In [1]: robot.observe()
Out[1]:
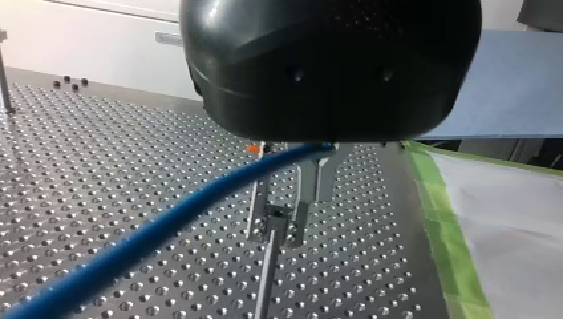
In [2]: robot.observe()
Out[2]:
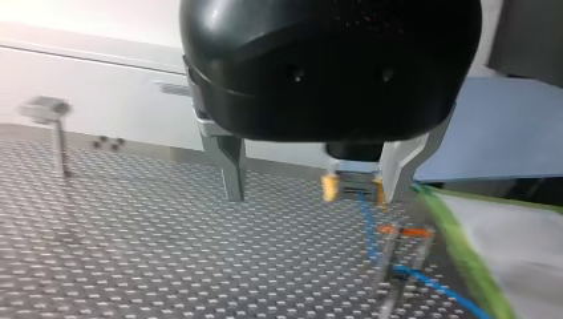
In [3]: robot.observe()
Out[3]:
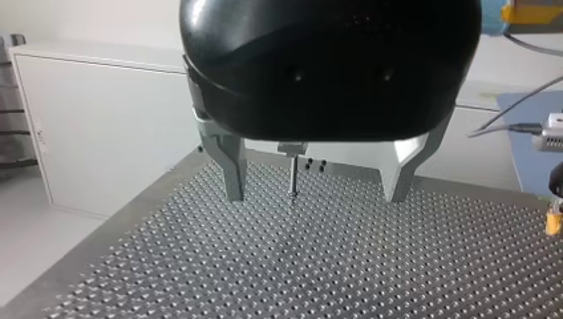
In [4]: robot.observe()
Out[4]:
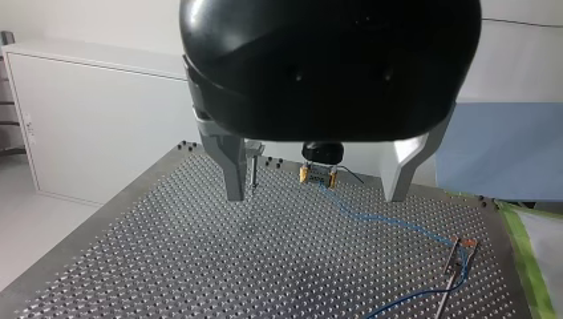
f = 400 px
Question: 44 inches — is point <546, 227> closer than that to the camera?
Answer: yes

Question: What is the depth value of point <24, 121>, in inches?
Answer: 69.5 inches

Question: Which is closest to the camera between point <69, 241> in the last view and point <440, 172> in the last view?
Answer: point <69, 241> in the last view

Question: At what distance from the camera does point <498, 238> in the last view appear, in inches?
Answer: 32.8 inches

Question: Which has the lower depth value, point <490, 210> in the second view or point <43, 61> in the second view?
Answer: point <490, 210> in the second view

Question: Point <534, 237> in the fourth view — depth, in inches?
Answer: 33.6 inches

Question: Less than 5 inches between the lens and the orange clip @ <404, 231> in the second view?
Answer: no

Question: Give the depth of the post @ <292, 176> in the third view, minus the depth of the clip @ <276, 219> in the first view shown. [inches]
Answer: 19.4 inches

